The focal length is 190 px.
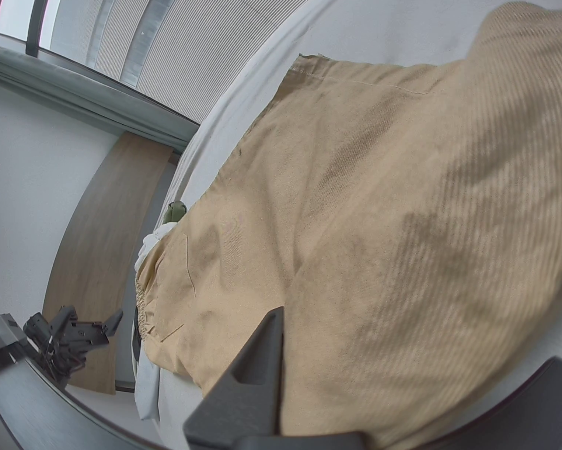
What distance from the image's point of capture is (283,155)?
173 millimetres

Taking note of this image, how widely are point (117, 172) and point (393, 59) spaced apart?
53.71 inches

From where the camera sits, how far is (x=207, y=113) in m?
1.11

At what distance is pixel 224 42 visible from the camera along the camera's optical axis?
0.74 meters

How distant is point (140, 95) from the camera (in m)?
0.91

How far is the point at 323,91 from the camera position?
0.16 meters

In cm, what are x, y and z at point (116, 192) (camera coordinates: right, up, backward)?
(-94.6, 16.9, -88.4)

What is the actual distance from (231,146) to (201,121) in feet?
3.66

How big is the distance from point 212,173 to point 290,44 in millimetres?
302

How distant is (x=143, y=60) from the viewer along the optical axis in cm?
74.2

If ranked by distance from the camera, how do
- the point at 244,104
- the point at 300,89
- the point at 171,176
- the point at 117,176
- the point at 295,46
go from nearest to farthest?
the point at 300,89 < the point at 295,46 < the point at 244,104 < the point at 117,176 < the point at 171,176

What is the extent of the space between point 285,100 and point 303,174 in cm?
13.2

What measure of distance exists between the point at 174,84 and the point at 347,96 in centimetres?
129.9

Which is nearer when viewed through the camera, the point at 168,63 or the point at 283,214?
the point at 283,214

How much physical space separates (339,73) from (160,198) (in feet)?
3.95

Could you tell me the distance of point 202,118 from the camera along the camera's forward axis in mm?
1131

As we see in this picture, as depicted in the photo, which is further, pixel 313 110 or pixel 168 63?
pixel 168 63

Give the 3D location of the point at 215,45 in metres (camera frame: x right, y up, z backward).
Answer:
(-0.371, 0.960, -0.748)

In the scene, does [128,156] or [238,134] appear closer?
[238,134]

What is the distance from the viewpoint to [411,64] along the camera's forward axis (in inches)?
3.77

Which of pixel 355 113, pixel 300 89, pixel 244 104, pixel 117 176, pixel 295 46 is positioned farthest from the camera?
pixel 117 176

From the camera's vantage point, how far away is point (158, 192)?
1.06 meters

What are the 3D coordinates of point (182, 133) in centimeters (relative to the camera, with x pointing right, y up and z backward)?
(-67.1, 60.5, -112.3)
